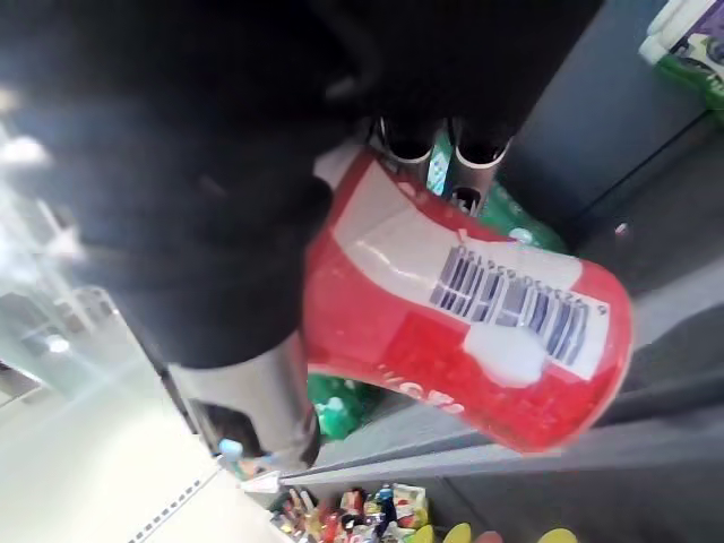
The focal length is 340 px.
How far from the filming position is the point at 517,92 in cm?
6.9

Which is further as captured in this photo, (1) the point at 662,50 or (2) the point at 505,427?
(1) the point at 662,50

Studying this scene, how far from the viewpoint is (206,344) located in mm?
65

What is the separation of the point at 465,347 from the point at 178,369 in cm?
6.7

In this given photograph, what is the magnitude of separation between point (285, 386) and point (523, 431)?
6.4cm

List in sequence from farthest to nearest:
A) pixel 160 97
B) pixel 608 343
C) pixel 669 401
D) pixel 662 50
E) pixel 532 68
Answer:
pixel 662 50
pixel 669 401
pixel 608 343
pixel 532 68
pixel 160 97

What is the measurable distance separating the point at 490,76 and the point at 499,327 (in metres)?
0.056

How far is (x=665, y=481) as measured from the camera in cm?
15.4

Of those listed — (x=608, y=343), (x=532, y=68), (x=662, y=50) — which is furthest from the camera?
(x=662, y=50)

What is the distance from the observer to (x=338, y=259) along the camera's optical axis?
3.25 inches

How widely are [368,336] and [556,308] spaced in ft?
0.162

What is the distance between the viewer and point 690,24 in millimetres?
197

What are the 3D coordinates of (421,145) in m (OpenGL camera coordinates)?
(0.022, 0.046, -0.112)

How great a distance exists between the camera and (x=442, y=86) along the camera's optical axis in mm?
65

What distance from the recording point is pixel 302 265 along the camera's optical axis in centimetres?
6.7

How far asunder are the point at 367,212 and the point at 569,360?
6.3 cm

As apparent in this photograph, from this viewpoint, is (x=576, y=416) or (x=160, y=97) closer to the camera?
(x=160, y=97)

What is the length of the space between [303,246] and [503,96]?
5.1 cm

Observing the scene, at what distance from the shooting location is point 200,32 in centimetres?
3.9

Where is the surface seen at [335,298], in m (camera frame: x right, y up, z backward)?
(-0.004, -0.003, -0.084)

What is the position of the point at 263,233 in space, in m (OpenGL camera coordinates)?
(-0.015, 0.008, -0.056)

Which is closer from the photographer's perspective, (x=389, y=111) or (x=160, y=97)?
(x=160, y=97)

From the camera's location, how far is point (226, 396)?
0.072 metres
